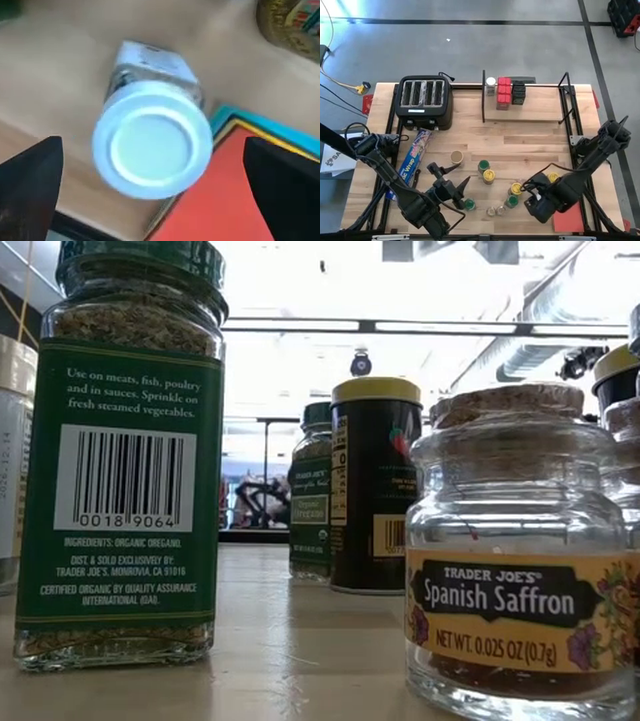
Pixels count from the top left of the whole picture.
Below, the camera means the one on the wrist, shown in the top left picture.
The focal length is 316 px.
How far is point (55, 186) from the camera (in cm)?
9.8
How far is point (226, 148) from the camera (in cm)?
21.7
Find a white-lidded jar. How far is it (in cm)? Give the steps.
Position in the image: (150, 144)
Endpoints: (103, 109), (212, 143)
Size in pixels = √((212 − 103)² + (143 − 109)²) = 114 px
Physical size ≈ 4.3 cm
Distance from the camera = focal length × physical size / size in pixels = 316 × 4.3 / 114 = 11.9 cm
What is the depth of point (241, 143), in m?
0.215
